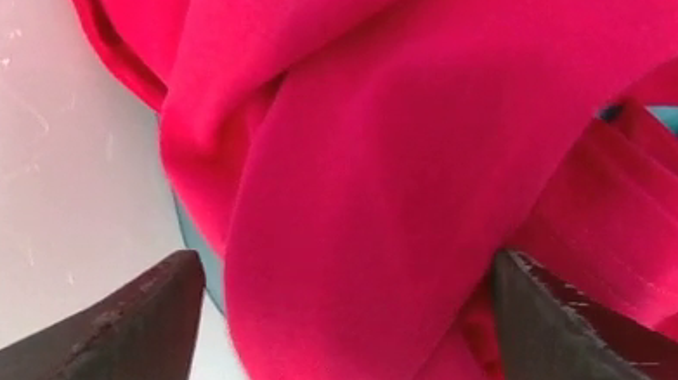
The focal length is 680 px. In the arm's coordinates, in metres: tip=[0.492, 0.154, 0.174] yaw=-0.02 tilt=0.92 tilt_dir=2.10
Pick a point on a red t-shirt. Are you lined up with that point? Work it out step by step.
Red t-shirt: at (380, 110)
Going straight down, the gripper lands at: (342, 264)
Gap right in the picture ≈ 0.007 m
Gap up in the picture ≈ 0.033 m
Picture right, in the arm's axes = (cos(yaw), sin(yaw)) = (cos(-0.02), sin(-0.02)) = (1.000, -0.020)
Picture up, in the arm's axes = (-sin(yaw), cos(yaw)) = (0.020, 1.000)
Move = gap right × picture right + gap up × picture up = 0.007 × (1.000, -0.020) + 0.033 × (0.020, 1.000) = (0.008, 0.033) m
Goal = tip + move = (0.492, 0.154) + (0.008, 0.033) = (0.500, 0.187) m
Distance to move = √(0.008² + 0.033²) = 0.034 m
Lined up (within 0.02 m)? 0.034 ≥ 0.02, so no
